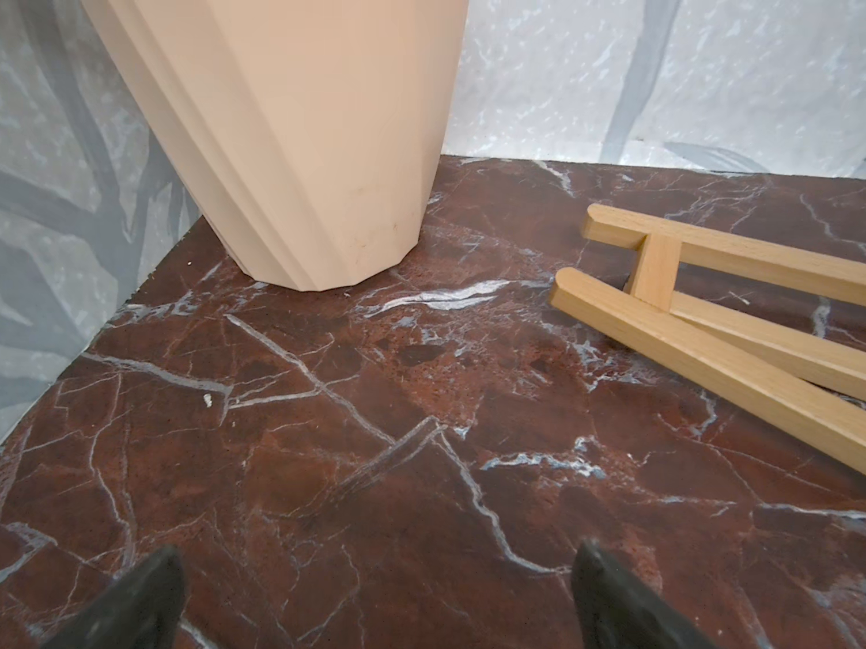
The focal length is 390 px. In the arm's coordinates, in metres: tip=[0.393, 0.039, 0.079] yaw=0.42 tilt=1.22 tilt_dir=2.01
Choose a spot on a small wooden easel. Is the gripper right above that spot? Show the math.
Small wooden easel: at (749, 358)
Where the gripper would land: (388, 621)
Offset right in the image ≈ 0.169 m
Offset up in the image ≈ 0.088 m
Image right, in the arm's axes = (cos(yaw), sin(yaw)) = (cos(0.42), sin(0.42)) = (0.913, 0.408)
Image up, in the arm's axes = (-sin(yaw), cos(yaw)) = (-0.408, 0.913)
Move = offset right × image right + offset up × image up = 0.169 × (0.913, 0.408) + 0.088 × (-0.408, 0.913) = (0.118, 0.149) m
Target = tip + move = (0.393, 0.039) + (0.118, 0.149) = (0.511, 0.188) m
Length of the move = √(0.118² + 0.149²) = 0.190 m
Lined up (within 0.02 m)? 0.190 ≥ 0.02, so no
